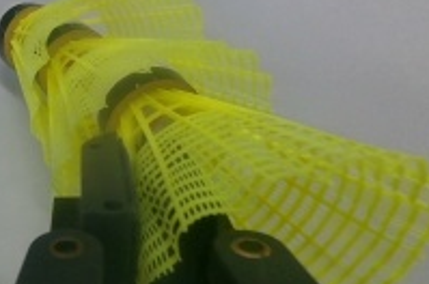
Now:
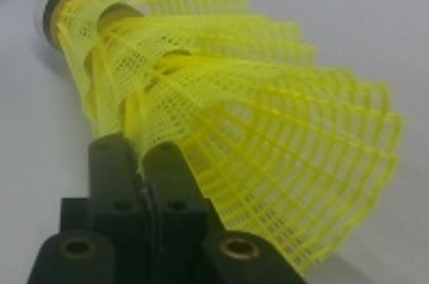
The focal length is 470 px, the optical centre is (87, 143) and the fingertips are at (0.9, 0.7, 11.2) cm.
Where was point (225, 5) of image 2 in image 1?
[180, 26]
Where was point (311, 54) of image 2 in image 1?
[268, 84]
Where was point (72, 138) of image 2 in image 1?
[25, 159]
